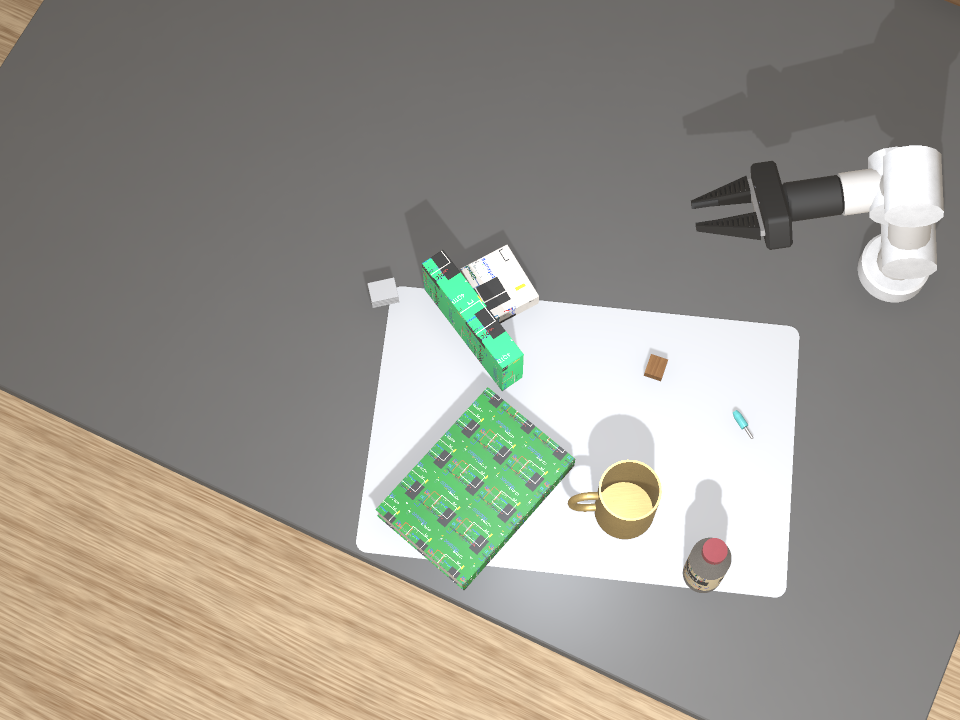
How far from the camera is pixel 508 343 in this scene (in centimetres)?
213.8

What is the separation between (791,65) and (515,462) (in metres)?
0.718

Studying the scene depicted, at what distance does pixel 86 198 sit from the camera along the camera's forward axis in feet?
7.590

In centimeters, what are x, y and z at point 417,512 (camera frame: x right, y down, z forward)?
(-7.9, 19.4, 212.3)

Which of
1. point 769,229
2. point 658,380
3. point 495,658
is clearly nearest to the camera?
point 769,229

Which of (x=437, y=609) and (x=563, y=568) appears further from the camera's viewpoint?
(x=437, y=609)

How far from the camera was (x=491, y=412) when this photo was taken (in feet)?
7.113

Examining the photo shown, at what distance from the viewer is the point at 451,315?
2.208 metres

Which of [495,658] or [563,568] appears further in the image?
[495,658]

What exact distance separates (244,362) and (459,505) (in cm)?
35.7

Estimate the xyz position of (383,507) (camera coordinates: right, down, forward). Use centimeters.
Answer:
(-12.3, 18.8, 212.6)

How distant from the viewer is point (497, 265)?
2243 millimetres

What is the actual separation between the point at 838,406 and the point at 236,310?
814mm

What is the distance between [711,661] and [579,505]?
0.835ft

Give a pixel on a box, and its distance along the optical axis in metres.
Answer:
(472, 320), 2.149 metres

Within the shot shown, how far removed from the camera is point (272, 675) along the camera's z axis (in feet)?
9.203

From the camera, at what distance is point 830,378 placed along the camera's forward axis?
2.217 meters

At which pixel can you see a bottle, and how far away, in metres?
(707,565), 2.020 metres

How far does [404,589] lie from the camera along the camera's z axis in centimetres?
285.3
